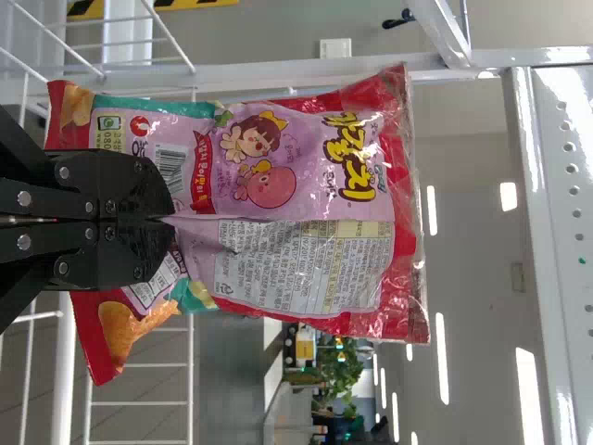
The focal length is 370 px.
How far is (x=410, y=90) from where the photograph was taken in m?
0.24

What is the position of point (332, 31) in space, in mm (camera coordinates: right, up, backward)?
(138, 714, -1374)

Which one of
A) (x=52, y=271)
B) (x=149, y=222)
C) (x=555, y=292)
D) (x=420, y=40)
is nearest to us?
(x=52, y=271)

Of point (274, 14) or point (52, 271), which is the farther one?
point (274, 14)

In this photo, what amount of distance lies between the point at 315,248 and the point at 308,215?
20 mm

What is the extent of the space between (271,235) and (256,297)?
0.04 meters

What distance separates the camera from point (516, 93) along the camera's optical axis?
0.874 feet

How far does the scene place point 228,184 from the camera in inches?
7.74

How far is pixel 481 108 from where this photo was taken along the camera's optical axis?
1272mm

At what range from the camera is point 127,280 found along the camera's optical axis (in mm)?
151

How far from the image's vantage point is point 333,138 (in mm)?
206

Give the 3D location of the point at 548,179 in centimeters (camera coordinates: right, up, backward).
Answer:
(18.0, 2.8, -25.6)

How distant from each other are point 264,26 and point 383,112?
4.506ft

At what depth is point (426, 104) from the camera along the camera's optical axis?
1293 millimetres

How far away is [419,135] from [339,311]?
119.5 cm

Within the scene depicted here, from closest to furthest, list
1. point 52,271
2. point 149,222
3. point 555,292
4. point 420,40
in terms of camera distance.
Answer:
point 52,271, point 149,222, point 555,292, point 420,40

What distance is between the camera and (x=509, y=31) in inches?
51.42

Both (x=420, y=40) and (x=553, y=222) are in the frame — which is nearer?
(x=553, y=222)

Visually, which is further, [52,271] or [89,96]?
[89,96]

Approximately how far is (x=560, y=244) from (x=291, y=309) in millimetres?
194

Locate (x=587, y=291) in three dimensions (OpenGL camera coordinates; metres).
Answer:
(0.198, -0.049, -0.244)

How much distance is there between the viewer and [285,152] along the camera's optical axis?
20.1 centimetres

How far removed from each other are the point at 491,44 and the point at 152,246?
4.991 ft
